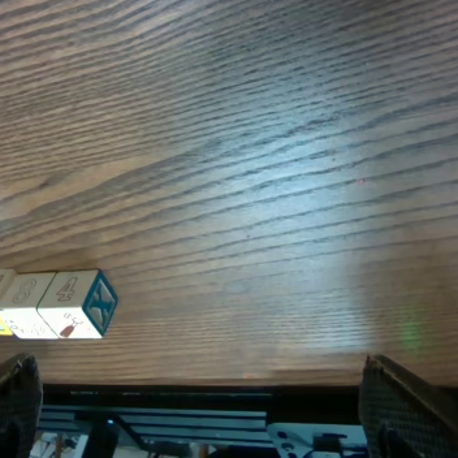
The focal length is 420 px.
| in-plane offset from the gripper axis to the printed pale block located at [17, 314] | left: 108 millimeters, then down: 82 millimeters |
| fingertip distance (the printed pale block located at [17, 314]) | 188 millimeters |
